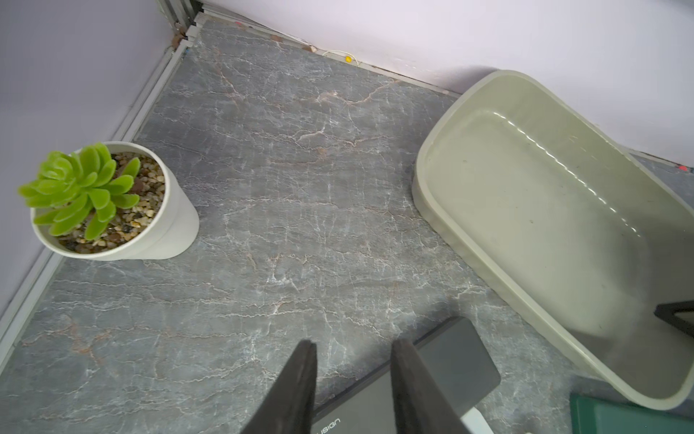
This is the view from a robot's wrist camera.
Q: how far are the fingertips from the small succulent pot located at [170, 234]? I need it in millimeters. No need to be exact.
204
